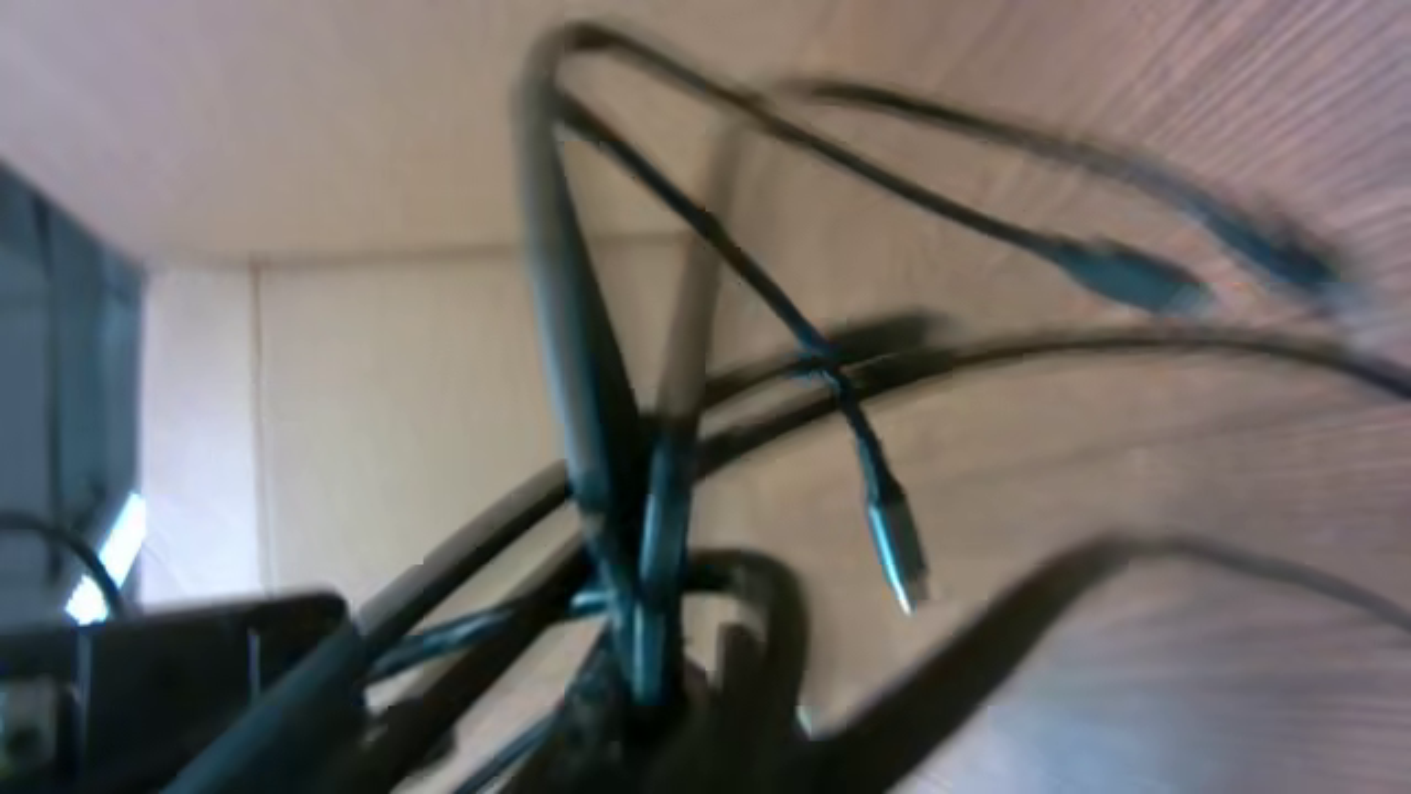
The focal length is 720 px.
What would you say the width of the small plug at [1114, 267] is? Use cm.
Looks like 3.0cm.
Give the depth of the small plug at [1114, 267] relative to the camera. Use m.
Roughly 0.402m.
